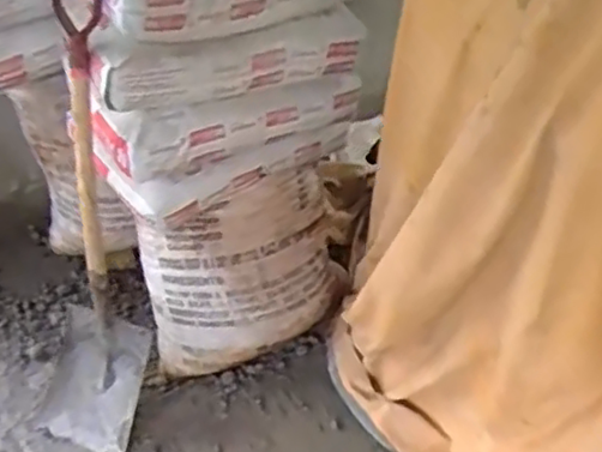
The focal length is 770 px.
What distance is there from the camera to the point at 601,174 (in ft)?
3.078

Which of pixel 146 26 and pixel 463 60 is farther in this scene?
pixel 146 26

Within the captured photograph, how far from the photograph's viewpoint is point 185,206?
5.534 ft

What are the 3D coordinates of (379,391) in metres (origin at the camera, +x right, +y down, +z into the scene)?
(0.186, 0.390, 1.823)

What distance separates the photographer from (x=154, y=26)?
4.674ft

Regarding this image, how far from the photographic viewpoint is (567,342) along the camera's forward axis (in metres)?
1.161

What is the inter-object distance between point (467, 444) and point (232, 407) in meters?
0.577

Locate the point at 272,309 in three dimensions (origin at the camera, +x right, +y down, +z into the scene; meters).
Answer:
(-0.069, 0.207, 1.917)

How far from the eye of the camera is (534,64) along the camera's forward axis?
0.926 metres

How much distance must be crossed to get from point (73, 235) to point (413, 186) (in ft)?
3.745

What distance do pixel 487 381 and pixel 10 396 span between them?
45.27 inches

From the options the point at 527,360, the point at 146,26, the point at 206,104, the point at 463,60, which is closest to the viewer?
the point at 463,60

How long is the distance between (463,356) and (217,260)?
0.604m

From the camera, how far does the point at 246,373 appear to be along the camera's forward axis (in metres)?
1.953

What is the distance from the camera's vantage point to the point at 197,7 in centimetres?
145.3

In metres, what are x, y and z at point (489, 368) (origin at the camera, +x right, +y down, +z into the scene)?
(0.368, 0.278, 1.495)

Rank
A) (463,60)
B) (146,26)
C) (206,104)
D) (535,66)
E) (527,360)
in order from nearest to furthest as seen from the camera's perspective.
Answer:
(535,66) → (463,60) → (527,360) → (146,26) → (206,104)

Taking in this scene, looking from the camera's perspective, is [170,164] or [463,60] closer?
[463,60]

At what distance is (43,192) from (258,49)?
102.8 cm

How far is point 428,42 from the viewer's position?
1.292 metres

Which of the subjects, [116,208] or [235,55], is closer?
[235,55]

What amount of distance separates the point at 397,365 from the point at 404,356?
0.040 m

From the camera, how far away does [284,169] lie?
1804mm
